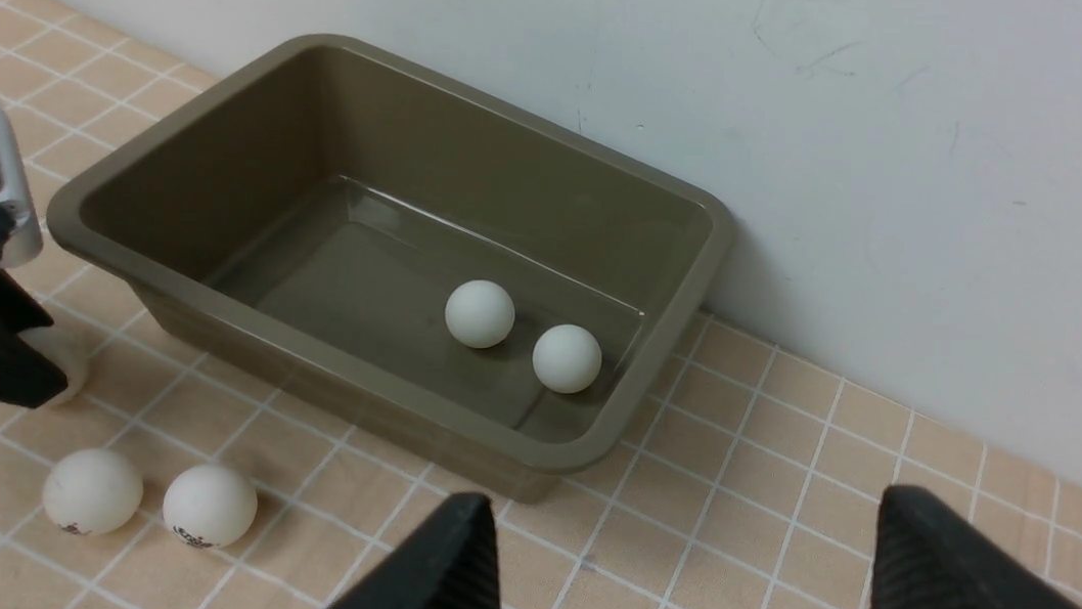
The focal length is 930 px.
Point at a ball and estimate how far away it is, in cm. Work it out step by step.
Location: (94, 481)
Endpoints: (92, 448), (92, 533)
Size in pixels = 533 − 448 = 85 px
Actual size ≈ 3.9 cm
Depth = focal length × actual size ÷ size in pixels = 930 × 3.9 ÷ 85 = 42.7 cm
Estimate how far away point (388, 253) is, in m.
0.607
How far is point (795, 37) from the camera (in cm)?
49.0
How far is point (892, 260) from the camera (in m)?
0.549
